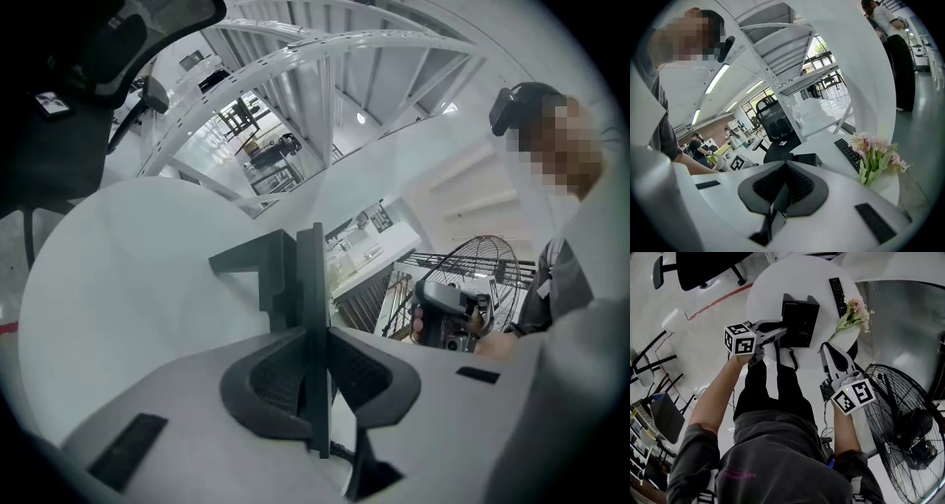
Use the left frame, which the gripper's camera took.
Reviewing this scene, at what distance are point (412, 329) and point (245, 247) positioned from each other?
250mm

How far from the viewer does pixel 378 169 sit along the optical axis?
0.574 m

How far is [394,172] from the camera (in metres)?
0.571

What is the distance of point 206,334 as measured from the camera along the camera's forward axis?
10.0 centimetres

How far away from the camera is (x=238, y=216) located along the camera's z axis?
0.287m

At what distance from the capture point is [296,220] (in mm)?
610

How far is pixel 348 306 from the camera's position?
9.133ft

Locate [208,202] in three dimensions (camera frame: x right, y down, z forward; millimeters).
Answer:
(-176, -83, 209)

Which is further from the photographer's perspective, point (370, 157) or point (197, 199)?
point (370, 157)

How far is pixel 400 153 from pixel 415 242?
2.591 m

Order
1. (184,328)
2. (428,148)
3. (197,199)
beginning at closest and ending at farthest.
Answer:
1. (184,328)
2. (197,199)
3. (428,148)

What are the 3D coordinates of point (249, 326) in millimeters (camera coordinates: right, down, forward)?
(-74, 85, 150)

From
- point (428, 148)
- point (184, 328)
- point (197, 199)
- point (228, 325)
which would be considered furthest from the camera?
point (428, 148)

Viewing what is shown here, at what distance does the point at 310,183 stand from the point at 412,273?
15.898 ft

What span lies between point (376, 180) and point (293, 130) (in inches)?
22.25

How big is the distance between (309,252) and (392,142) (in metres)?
0.777

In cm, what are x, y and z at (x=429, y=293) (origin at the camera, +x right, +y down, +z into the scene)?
(14.6, 5.3, 15.9)

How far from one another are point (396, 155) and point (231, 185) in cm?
72.9

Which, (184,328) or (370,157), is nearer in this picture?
(184,328)

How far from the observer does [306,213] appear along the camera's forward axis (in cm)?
60.6

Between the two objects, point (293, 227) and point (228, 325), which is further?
point (293, 227)

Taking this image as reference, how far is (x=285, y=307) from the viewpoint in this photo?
0.116 metres

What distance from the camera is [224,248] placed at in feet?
0.632
